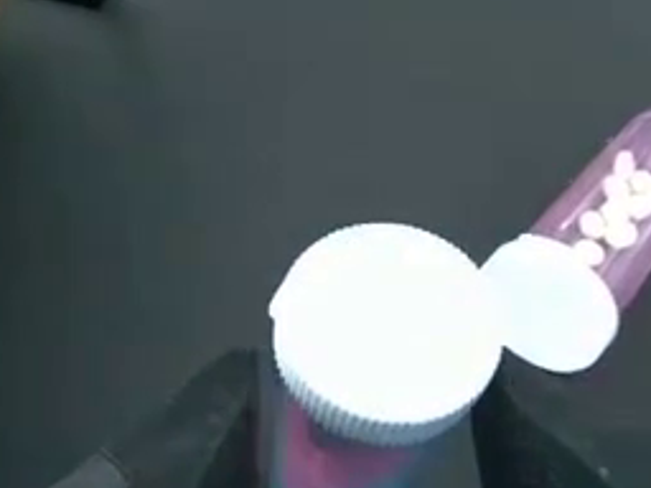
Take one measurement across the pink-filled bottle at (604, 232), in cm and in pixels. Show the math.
Physical size ≈ 2.2 cm
Opposite edges: (566, 194), (647, 275)
Size in pixels = √((647 - 566)² + (275 - 194)²) = 115 px
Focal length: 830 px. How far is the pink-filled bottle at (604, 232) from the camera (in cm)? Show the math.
Depth = focal length × physical size / size in pixels = 830 × 2.2 / 115 = 15.9 cm
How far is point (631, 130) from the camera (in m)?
0.180
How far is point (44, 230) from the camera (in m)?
0.171
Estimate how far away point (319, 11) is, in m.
0.214
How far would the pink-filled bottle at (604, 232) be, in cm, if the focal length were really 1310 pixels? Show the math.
Depth = focal length × physical size / size in pixels = 1310 × 2.2 / 115 = 25.1 cm
